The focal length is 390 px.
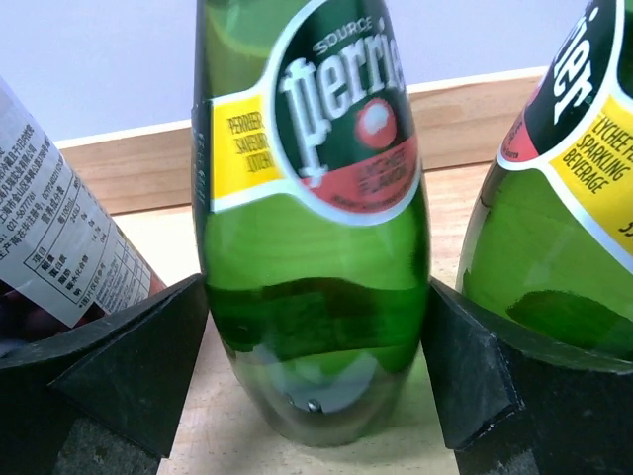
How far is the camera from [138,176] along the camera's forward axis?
24.5 cm

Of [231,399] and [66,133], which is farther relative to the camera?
[66,133]

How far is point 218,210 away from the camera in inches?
3.85

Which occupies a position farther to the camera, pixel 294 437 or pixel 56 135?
pixel 56 135

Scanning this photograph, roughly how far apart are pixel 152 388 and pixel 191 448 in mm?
64

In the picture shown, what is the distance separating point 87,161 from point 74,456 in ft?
0.695

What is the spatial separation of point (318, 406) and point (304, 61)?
98 mm

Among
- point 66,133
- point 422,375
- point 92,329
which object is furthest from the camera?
point 66,133

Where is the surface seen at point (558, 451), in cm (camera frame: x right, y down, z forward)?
(3.7, 3.4, 6.1)

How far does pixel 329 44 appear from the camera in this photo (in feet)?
0.273

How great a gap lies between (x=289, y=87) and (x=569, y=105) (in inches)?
2.24

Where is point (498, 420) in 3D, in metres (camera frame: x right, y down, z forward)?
(0.034, 0.036, 0.075)

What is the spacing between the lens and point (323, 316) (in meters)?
0.103

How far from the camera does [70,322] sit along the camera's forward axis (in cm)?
11.7

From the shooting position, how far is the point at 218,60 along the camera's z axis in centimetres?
8.6

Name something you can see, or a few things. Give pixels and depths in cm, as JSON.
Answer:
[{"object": "board", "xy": [208, 416], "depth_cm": 15.9}, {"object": "carton", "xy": [59, 237], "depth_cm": 11.4}]

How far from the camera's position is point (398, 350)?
0.116 meters

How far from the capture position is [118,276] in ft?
0.452
